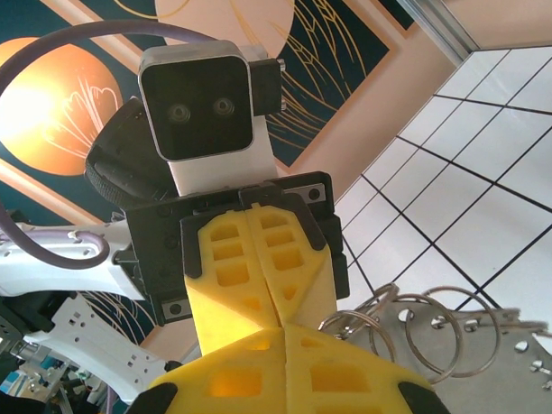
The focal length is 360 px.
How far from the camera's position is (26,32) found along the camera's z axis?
2.110ft

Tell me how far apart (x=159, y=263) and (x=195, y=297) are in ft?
0.200

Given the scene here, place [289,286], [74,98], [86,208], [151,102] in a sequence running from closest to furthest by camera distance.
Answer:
[289,286], [151,102], [74,98], [86,208]

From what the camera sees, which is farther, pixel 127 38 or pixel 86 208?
pixel 86 208

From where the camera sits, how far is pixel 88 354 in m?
0.451

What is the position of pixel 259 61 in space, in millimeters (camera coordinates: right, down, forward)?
(-7, -61, 150)

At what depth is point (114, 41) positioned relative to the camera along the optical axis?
66.1cm

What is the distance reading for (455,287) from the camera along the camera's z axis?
375mm

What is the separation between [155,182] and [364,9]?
0.622 meters

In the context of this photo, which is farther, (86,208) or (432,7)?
(86,208)

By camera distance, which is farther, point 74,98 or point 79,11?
point 74,98

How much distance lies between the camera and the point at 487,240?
378mm

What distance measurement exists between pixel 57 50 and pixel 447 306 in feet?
2.493

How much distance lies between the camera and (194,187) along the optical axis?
0.175 metres

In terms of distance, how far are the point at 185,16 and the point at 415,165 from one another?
1.610ft

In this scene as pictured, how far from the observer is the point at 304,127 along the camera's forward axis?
0.744 meters

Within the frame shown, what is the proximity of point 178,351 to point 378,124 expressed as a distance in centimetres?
74.5

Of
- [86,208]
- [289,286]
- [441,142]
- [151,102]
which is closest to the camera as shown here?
[289,286]

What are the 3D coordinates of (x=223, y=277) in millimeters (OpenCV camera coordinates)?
(-18, 24, 119)

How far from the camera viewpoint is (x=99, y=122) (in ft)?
2.327

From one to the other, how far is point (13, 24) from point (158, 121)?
27.67 inches

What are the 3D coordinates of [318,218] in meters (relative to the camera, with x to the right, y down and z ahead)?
(0.023, 0.006, 0.190)

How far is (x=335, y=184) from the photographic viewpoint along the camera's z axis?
0.790 metres
